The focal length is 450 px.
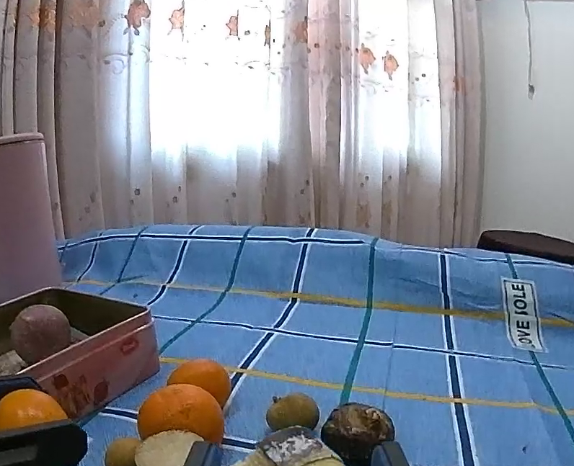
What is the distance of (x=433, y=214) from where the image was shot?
2182 millimetres

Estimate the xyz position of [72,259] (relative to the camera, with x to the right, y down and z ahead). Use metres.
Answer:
(-0.316, 0.026, 0.602)

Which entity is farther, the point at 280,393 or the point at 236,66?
the point at 236,66

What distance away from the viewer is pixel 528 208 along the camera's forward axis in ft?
7.617

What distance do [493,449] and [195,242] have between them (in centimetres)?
42.7

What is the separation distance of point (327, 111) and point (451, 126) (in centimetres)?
90.1

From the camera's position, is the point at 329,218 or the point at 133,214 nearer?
the point at 133,214

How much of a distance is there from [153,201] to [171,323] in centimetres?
94.5

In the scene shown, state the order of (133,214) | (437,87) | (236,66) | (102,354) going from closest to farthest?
(102,354) < (133,214) < (236,66) < (437,87)

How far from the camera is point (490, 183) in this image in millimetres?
2472

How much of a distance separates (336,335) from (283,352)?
0.057 metres

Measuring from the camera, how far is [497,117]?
7.886ft

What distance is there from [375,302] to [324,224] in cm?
128.4

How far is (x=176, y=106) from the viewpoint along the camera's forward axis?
1306mm

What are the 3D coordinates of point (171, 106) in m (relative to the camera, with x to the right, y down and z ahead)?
(-0.345, -0.399, 1.293)

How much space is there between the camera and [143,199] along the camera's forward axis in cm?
123.4

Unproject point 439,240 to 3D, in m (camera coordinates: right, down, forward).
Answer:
(0.800, 0.019, 2.249)

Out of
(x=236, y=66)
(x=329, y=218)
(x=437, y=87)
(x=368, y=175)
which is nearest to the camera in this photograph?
(x=236, y=66)

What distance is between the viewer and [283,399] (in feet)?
0.774

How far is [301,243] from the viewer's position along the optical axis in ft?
1.668

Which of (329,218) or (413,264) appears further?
(329,218)

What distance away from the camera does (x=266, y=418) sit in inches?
9.81

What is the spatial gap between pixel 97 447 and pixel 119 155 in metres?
1.111
